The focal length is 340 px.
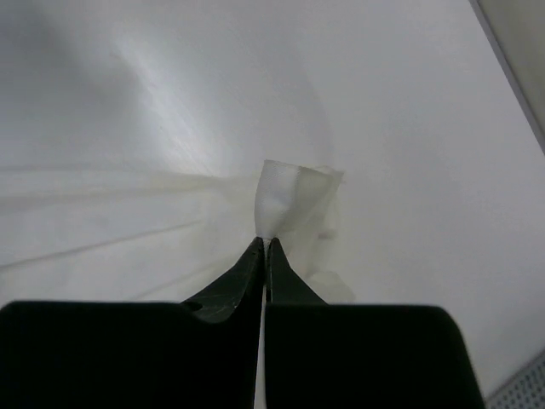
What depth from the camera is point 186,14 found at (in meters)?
0.367

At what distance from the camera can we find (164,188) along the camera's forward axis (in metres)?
0.362

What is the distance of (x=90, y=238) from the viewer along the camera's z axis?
1.139 feet

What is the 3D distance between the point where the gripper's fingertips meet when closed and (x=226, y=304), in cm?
7.3

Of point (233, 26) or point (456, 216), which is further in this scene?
point (456, 216)

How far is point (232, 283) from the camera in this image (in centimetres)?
9.2

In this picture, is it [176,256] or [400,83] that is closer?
[176,256]

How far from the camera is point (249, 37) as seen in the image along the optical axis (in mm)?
381

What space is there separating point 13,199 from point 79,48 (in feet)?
0.557

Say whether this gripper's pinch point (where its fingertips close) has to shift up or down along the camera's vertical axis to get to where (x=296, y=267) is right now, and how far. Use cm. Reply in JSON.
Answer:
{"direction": "down", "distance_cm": 5.7}

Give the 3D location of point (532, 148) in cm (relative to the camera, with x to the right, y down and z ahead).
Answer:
(35.7, -7.6, 46.7)

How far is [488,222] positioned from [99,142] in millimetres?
493

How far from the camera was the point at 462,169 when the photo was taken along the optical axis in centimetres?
44.2

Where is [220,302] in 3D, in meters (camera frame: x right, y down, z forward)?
(-0.014, 0.023, 0.078)

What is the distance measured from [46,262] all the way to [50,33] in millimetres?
236

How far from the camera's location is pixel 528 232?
0.466 m

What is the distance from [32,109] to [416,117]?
43.7cm

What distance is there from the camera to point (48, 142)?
0.339 meters

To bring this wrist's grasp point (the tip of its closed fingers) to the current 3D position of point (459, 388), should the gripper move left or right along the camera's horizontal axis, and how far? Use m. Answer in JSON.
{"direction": "right", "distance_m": 0.022}

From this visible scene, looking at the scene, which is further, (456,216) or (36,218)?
(456,216)

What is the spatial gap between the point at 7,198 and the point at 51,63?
0.473 ft

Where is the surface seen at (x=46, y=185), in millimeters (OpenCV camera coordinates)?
(-240, -17, 339)

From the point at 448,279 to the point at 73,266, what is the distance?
0.446 metres

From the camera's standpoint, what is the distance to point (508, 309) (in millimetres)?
458

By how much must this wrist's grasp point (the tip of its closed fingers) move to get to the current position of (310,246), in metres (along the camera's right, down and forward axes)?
(0.041, 0.033, 0.241)
